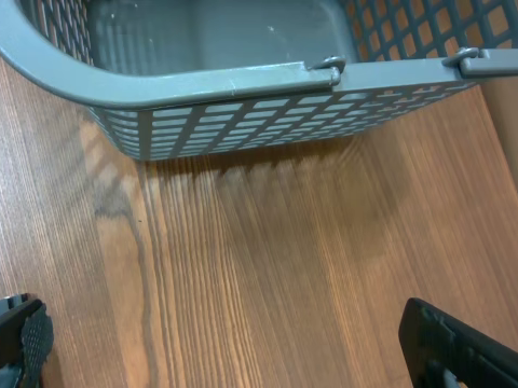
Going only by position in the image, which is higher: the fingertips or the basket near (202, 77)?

the basket near (202, 77)

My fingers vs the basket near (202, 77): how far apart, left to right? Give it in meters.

left 0.011

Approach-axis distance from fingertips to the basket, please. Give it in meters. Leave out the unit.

0.109

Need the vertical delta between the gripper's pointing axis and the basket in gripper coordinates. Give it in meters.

up 0.049

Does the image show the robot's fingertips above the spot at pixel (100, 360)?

yes

